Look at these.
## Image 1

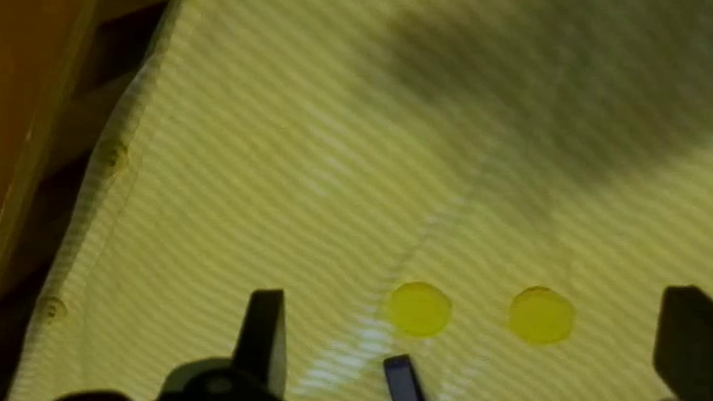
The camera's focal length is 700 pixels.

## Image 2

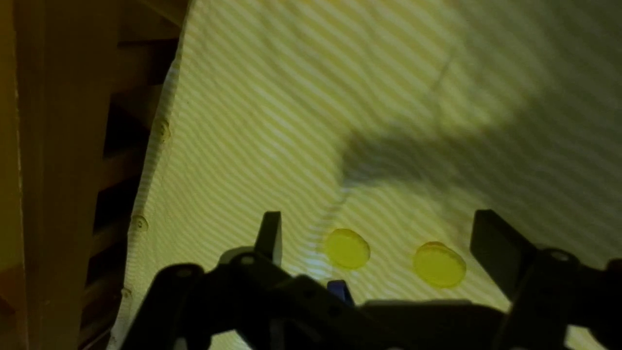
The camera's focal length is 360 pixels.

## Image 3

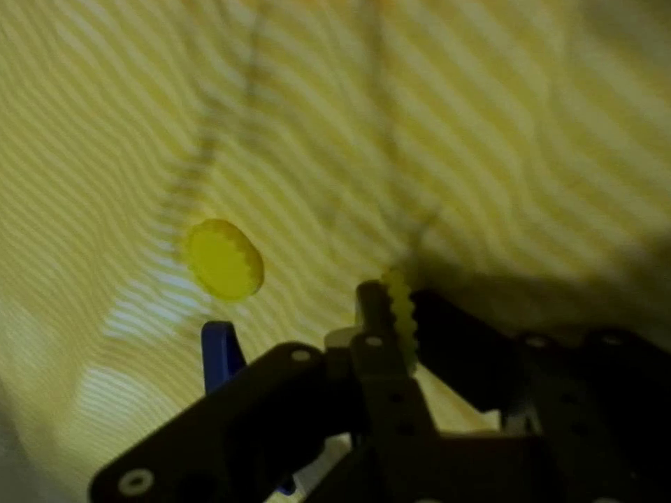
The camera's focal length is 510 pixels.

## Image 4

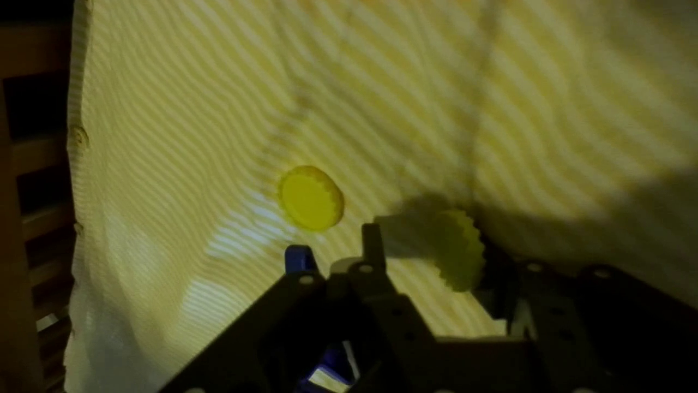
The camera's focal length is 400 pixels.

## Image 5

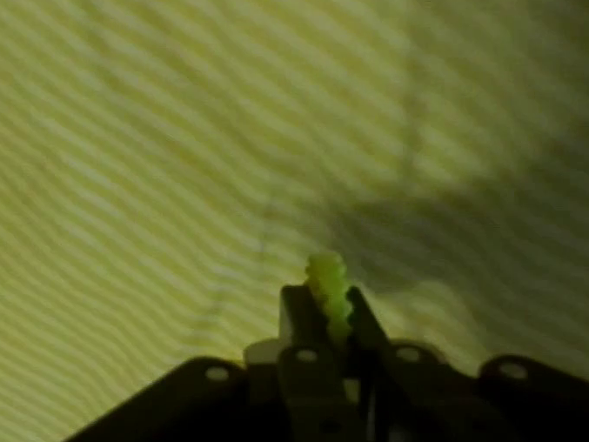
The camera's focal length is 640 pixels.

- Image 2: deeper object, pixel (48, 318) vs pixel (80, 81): Pixel (48, 318)
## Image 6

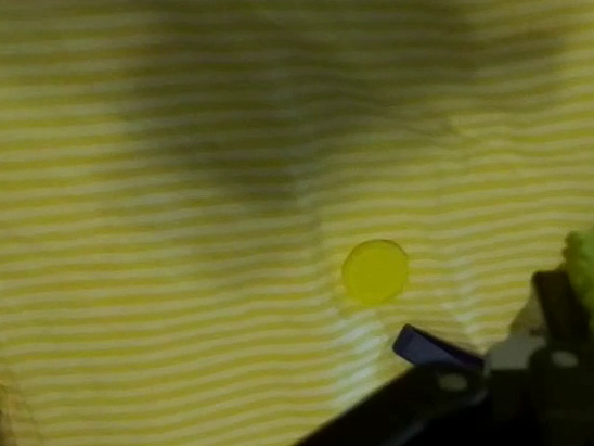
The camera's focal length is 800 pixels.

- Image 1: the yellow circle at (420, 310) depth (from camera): 14.4 in
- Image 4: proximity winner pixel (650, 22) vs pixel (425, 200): Pixel (650, 22)
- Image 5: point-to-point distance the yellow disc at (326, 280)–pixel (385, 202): 2.1 in
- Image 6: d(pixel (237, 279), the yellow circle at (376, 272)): 2.5 in
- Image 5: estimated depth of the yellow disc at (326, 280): 6.4 in
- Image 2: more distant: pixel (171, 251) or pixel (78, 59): Pixel (171, 251)
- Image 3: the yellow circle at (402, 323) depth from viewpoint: 5.5 in
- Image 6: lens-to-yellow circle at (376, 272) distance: 14.6 in
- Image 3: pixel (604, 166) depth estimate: 4.4 in
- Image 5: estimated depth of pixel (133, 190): 9.1 in
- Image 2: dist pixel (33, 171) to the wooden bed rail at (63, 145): 0.9 in
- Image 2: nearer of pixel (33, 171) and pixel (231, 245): Pixel (33, 171)
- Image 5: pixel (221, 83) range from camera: 8.2 in
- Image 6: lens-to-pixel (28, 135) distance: 13.3 in
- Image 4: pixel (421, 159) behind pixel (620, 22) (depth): 2.0 in
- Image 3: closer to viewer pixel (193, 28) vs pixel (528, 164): Pixel (528, 164)
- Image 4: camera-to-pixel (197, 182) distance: 9.0 in
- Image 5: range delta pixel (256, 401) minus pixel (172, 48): -3.4 in
